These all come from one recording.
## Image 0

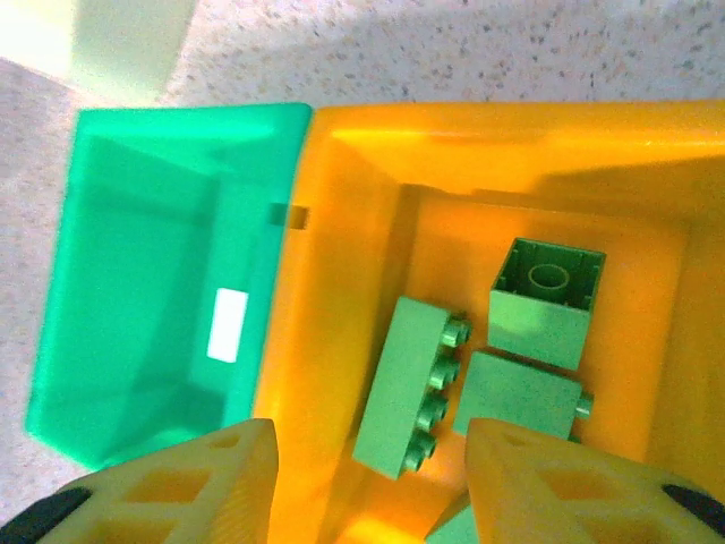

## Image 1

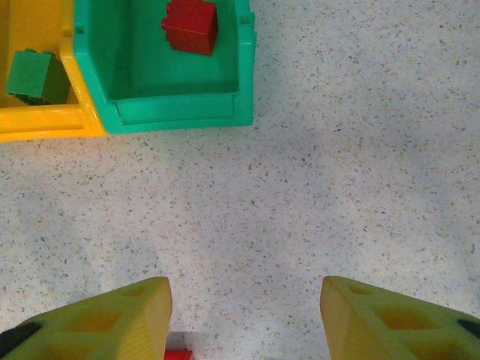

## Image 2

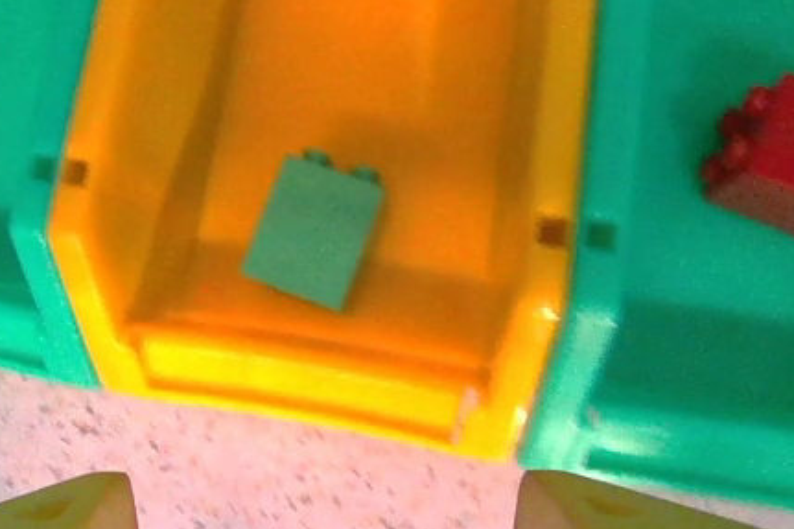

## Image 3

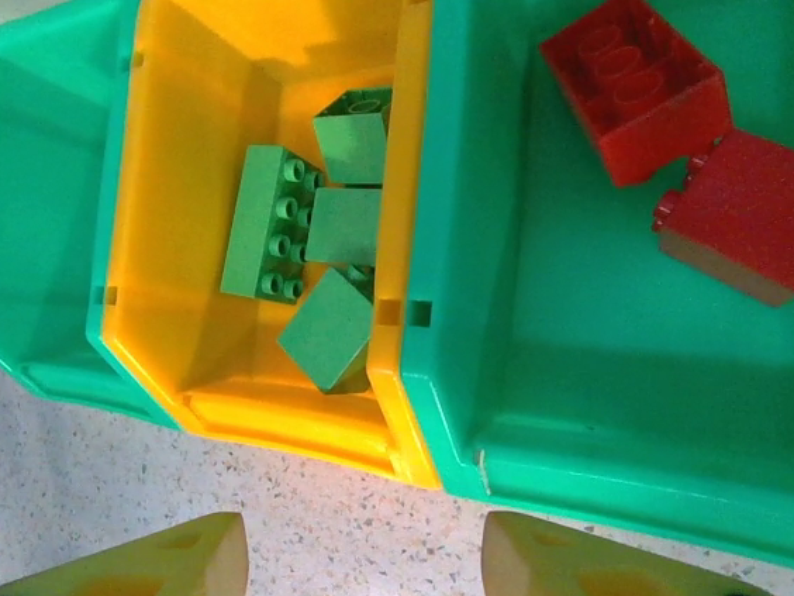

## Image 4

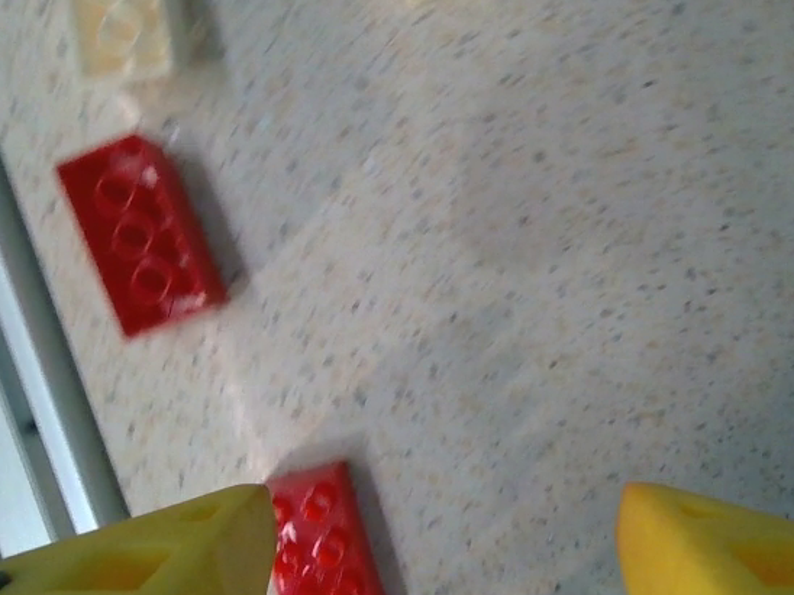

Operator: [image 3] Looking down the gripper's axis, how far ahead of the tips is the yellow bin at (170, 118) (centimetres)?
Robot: approximately 15.8 cm
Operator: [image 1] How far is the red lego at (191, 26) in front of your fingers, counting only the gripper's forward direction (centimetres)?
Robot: approximately 21.1 cm
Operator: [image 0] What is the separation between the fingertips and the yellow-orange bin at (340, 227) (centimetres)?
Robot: approximately 6.9 cm
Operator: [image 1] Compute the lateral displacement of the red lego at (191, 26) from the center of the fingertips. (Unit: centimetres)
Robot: left 4.4 cm
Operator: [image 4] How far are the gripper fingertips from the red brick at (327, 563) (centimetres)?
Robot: approximately 11.9 cm
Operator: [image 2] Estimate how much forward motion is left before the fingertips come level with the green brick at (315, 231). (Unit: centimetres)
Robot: approximately 12.2 cm
